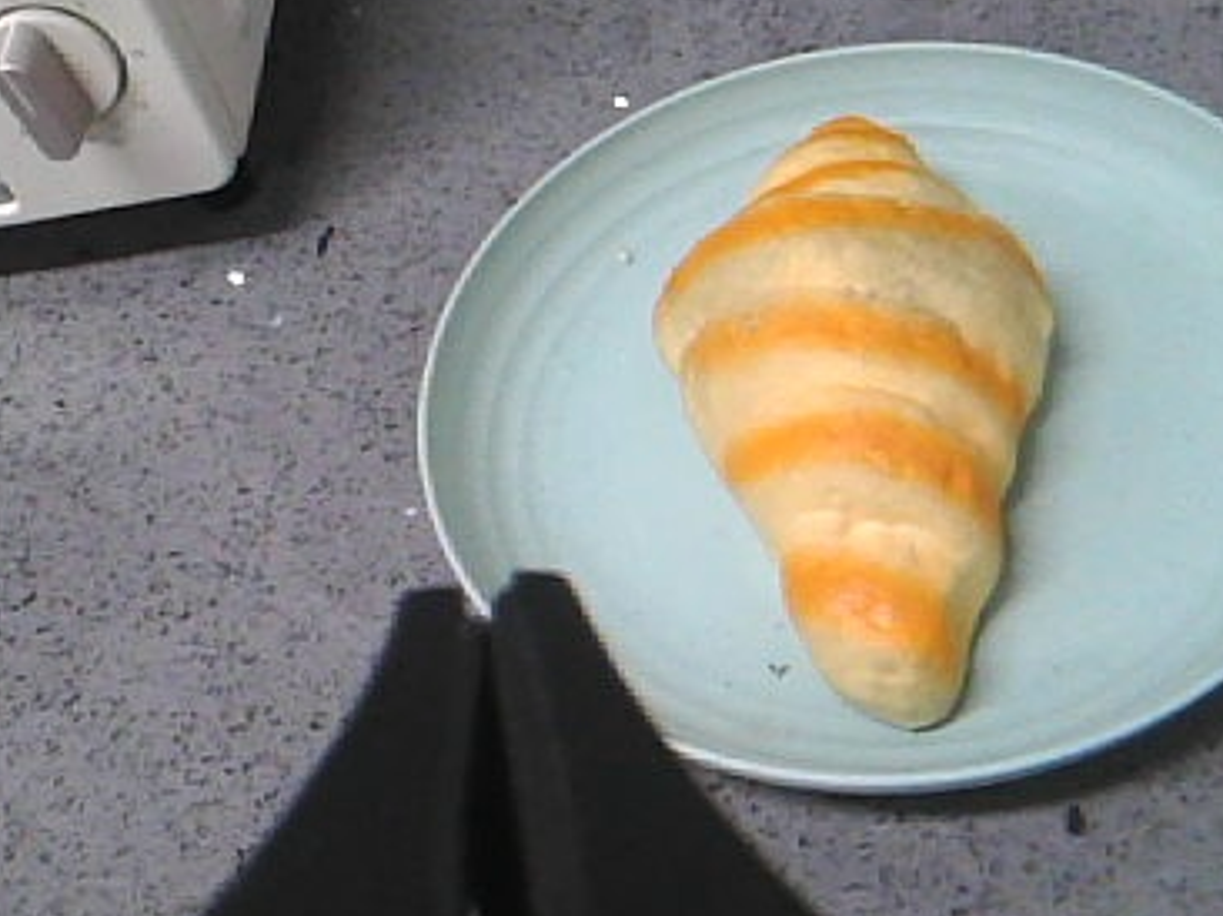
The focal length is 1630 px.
Measured across, the bread located at (860, 399) comes to 75 millimetres.
The range from the camera to the bread located at (860, 399) is 321 millimetres.
As the crow flies, the pale green plate located at (1194, 499) to the bread located at (860, 399) is 73 millimetres.
